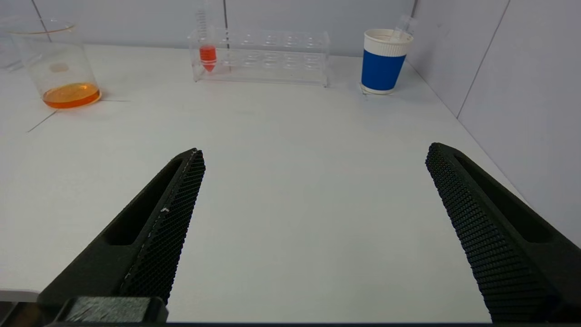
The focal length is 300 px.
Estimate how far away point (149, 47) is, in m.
0.668
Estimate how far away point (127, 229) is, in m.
0.087
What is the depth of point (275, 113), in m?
0.443
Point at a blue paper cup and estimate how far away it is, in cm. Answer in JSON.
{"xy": [386, 51], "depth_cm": 45.8}
